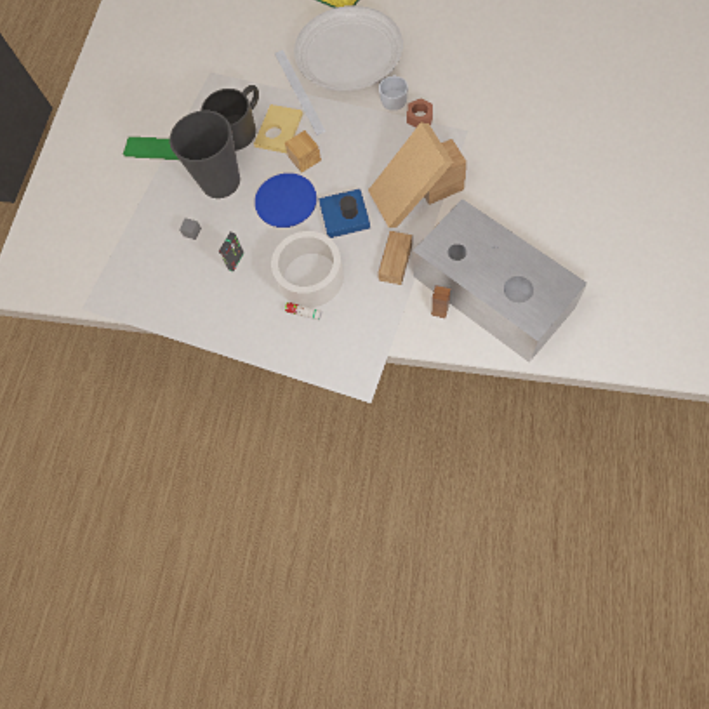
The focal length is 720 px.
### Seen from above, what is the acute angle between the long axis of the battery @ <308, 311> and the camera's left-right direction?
17°.

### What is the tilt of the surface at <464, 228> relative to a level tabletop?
0°.

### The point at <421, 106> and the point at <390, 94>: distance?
6.0 cm.

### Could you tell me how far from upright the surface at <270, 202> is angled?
90°.

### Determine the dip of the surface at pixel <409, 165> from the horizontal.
50°.

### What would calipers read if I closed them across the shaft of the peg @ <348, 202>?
2.4 cm.

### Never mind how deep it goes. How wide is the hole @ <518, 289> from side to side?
3.7 cm.

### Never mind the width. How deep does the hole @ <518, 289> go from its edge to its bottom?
3.7 cm.

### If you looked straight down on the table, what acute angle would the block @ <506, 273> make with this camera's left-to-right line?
42°.

